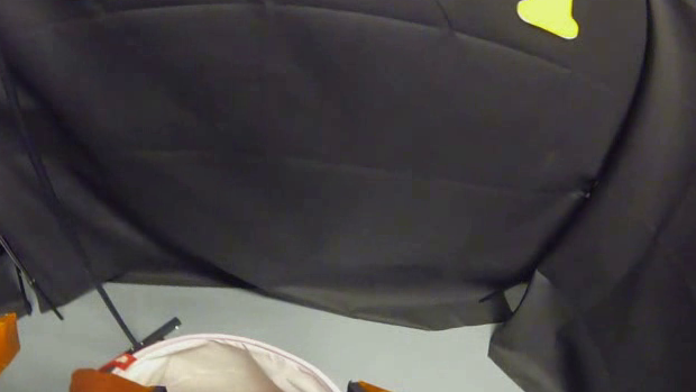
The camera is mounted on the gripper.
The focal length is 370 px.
How far back from the lens is point (452, 331)? Use inches. Leave out the unit. 42.5
How far back from the lens is point (1, 240)? Use inches. Leave out the unit. 27.9
How far back from the lens is point (344, 34)? Use inches. Leave out the unit. 21.4
